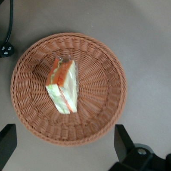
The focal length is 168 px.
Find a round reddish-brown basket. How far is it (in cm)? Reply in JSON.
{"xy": [99, 97], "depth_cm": 46.4}
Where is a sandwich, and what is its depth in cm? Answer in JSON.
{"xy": [62, 86], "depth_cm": 34.1}
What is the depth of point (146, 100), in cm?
48.6
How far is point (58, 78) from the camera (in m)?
0.36
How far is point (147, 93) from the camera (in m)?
0.48
